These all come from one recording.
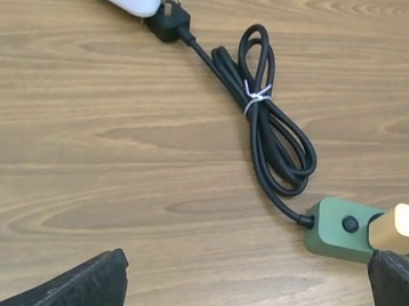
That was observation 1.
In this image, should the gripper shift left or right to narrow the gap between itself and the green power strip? right
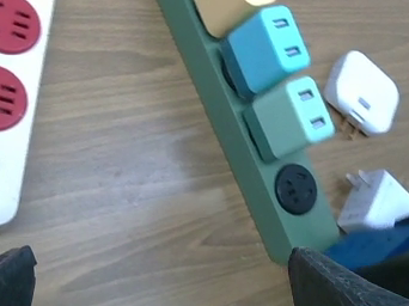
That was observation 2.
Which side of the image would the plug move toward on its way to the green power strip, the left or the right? left
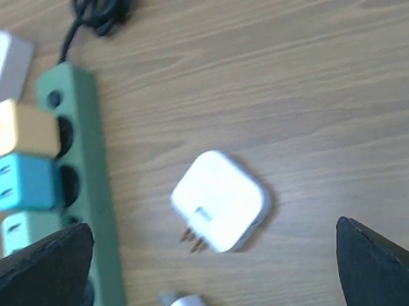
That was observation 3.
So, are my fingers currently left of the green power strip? No.
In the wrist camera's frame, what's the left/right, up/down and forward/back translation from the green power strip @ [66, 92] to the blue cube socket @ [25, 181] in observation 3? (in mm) 11 to the left; 76 down; 54 back
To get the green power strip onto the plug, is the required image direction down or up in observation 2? up
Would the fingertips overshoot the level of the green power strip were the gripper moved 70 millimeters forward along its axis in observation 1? No.
